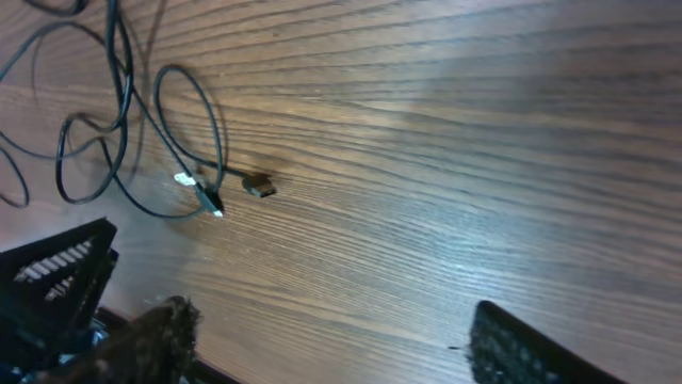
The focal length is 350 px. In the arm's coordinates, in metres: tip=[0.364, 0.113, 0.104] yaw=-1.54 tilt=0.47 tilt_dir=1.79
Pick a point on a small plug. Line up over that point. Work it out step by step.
Small plug: at (257, 185)
Where the gripper would land: (435, 163)
Offset right in the image ≈ -0.112 m
Offset up in the image ≈ -0.035 m
Image right, in the arm's axes = (cos(yaw), sin(yaw)) = (cos(-1.54), sin(-1.54)) = (0.031, -1.000)
Image up, in the arm's axes = (-sin(yaw), cos(yaw)) = (1.000, 0.031)
Move = offset right × image right + offset up × image up = -0.112 × (0.031, -1.000) + (-0.035) × (1.000, 0.031) = (-0.038, 0.111) m
New position = tip + move = (0.364, 0.113) + (-0.038, 0.111) = (0.326, 0.224) m
Length of the move = √((-0.038)² + 0.111²) = 0.117 m
Already lined up (within 0.02 m)? 0.117 ≥ 0.02, so no
